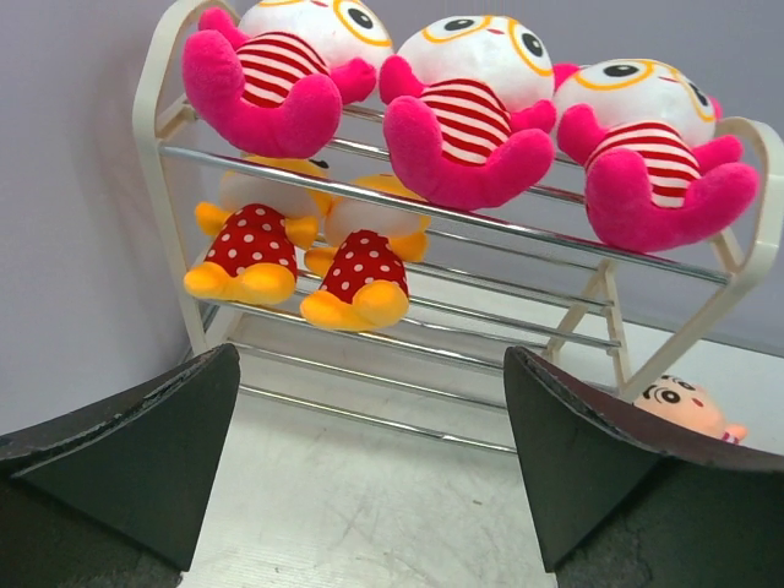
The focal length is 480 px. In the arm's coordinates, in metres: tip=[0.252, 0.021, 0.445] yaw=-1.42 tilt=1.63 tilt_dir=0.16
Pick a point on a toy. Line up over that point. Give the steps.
Toy: pixel (668, 184)
Going straight down, the gripper lands: below the picture
Gap right in the picture ~ 0.195 m
Gap up in the picture ~ 0.184 m
Picture right, in the arm's axes = (cos(yaw), sin(yaw)) = (cos(-1.42), sin(-1.42)) = (0.150, -0.989)
Picture up, in the arm's axes = (-sin(yaw), cos(yaw)) = (0.989, 0.150)
Move = gap right * picture right + gap up * picture up = 0.195 * (0.150, -0.989) + 0.184 * (0.989, 0.150) = (0.211, -0.165) m
Target = tip + move = (0.252, 0.021) + (0.211, -0.165) = (0.463, -0.144) m
Distance to move = sqrt(0.211**2 + (-0.165)**2) = 0.268 m
Lined up to begin with (within 0.02 m)? 0.268 >= 0.02, so no
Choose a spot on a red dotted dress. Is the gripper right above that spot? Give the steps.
Red dotted dress: pixel (251, 238)
Going straight down, the gripper lands: below the picture
Gap right in the picture ~ -0.096 m
Gap up in the picture ~ 0.251 m
Picture right, in the arm's axes = (cos(yaw), sin(yaw)) = (cos(-1.42), sin(-1.42)) = (0.150, -0.989)
Picture up, in the arm's axes = (-sin(yaw), cos(yaw)) = (0.989, 0.150)
Move = gap right * picture right + gap up * picture up = -0.096 * (0.150, -0.989) + 0.251 * (0.989, 0.150) = (0.234, 0.133) m
Target = tip + move = (0.252, 0.021) + (0.234, 0.133) = (0.486, 0.154) m
Distance to move = sqrt(0.234**2 + 0.133**2) = 0.269 m
Lined up (within 0.02 m)? 0.269 >= 0.02, so no
